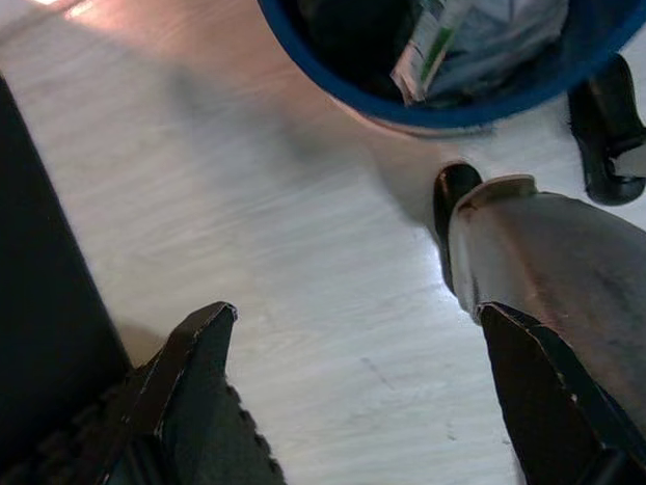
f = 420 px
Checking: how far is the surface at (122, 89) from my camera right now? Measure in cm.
It's about 63.0 centimetres away.

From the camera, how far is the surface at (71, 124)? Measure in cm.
The surface at (71, 124) sits about 65.5 centimetres away.

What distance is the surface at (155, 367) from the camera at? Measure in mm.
The depth is 81 millimetres.

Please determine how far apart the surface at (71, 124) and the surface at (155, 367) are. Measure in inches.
About 27.8 inches apart.

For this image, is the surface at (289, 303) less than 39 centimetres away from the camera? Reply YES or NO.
NO

